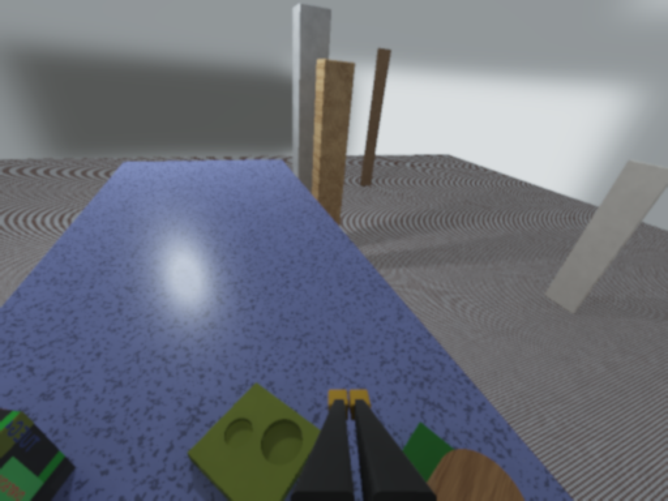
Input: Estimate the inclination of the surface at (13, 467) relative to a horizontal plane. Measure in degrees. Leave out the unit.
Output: 90
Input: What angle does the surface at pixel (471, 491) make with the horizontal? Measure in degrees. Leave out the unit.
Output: 0
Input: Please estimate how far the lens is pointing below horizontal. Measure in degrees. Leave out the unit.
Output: 32
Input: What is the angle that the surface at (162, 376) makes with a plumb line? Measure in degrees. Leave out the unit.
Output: 90
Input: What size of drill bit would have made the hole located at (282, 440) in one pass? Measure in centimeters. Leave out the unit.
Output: 4
